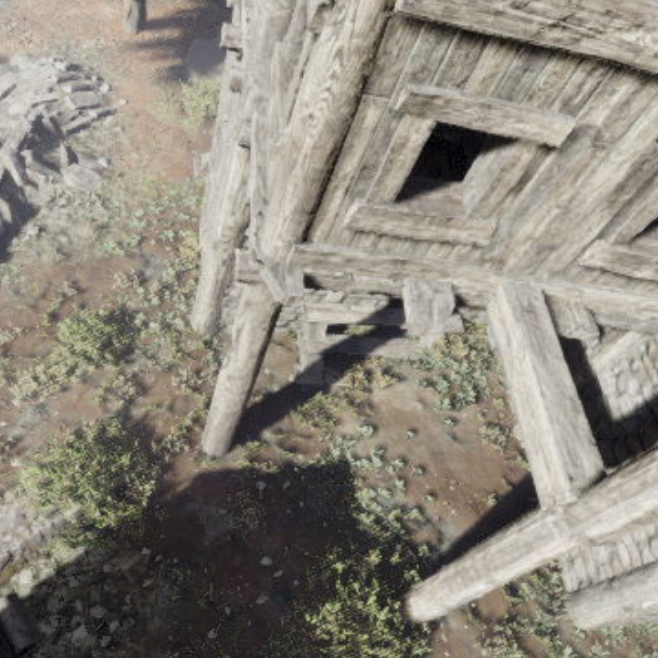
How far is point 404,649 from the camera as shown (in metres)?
6.85

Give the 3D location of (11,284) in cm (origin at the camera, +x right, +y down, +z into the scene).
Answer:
(-571, -81, 1052)

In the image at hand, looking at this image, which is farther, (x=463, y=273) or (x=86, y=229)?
(x=86, y=229)

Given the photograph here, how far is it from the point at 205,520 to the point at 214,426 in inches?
50.8

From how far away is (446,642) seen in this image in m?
7.37

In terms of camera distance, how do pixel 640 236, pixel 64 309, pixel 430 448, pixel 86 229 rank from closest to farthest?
pixel 640 236 → pixel 430 448 → pixel 64 309 → pixel 86 229

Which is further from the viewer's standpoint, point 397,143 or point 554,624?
point 554,624

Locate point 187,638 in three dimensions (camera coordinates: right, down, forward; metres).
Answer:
(-1.73, 3.79, 7.17)

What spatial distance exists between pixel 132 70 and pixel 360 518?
13.5 metres

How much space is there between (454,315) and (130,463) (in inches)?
227

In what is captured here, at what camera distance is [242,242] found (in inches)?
328

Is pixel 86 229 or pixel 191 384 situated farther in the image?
pixel 86 229

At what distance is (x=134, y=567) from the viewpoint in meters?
7.62

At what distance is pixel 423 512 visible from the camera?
8419mm

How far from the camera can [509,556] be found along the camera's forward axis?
17.9ft

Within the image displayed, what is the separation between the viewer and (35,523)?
7634 mm

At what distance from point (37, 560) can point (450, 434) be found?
20.0 feet

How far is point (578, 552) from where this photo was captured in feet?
25.7

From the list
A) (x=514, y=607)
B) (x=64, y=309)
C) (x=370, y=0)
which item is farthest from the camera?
(x=64, y=309)

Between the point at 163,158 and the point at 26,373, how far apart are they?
6.27 metres

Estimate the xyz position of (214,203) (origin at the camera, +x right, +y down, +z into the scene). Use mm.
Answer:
(-1854, -2035, 9488)

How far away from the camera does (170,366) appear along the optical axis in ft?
31.6

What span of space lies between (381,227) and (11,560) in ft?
20.7
